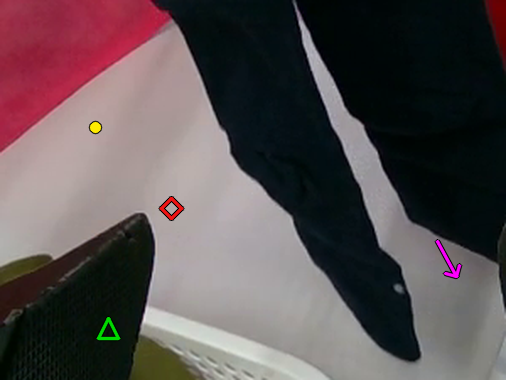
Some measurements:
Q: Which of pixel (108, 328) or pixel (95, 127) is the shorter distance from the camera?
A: That's pixel (108, 328).
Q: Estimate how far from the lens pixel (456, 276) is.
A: 38.1 centimetres.
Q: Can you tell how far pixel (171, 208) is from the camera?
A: It's about 51.1 centimetres away.
